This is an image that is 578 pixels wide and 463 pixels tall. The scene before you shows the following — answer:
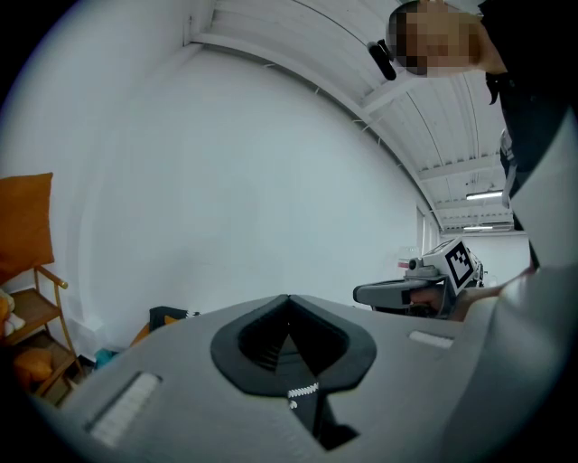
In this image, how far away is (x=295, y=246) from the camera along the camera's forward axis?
0.923 m

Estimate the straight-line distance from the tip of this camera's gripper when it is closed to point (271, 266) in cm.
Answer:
76.1

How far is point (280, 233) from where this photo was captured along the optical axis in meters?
0.881

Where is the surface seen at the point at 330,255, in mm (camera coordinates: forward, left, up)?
(1049, -326, -212)

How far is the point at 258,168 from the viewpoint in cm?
84.7

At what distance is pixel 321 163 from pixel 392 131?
1.548 metres

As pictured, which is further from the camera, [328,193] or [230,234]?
[328,193]

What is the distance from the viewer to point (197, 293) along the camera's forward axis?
0.636 metres

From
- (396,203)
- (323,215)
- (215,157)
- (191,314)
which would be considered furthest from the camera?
(396,203)

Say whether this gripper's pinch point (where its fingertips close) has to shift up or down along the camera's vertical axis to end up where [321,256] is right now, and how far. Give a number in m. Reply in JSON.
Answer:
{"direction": "down", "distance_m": 0.156}

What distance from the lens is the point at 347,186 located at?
1.205 meters

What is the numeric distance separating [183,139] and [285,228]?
88.1 centimetres

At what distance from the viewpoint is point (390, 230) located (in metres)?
1.532

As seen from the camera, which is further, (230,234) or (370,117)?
(370,117)

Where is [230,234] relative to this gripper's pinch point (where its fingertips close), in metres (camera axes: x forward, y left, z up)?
(0.637, 0.344, 0.020)

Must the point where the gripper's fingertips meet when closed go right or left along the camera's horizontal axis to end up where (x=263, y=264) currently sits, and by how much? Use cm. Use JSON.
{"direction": "left", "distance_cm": 16.8}

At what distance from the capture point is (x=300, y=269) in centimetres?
92.4

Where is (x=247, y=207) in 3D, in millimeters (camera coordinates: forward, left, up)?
(801, 251, 130)

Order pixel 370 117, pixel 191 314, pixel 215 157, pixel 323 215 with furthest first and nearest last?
pixel 370 117, pixel 323 215, pixel 215 157, pixel 191 314

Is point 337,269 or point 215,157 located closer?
point 215,157

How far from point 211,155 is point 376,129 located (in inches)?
79.27

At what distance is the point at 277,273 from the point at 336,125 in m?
1.600

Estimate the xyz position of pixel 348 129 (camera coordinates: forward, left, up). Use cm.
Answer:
(132.9, -69.8, 117.4)

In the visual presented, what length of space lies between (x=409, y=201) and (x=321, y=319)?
2.903 m

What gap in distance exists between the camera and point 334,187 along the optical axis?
113.0 centimetres

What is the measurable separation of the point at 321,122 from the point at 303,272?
1410mm

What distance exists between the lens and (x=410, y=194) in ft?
6.568
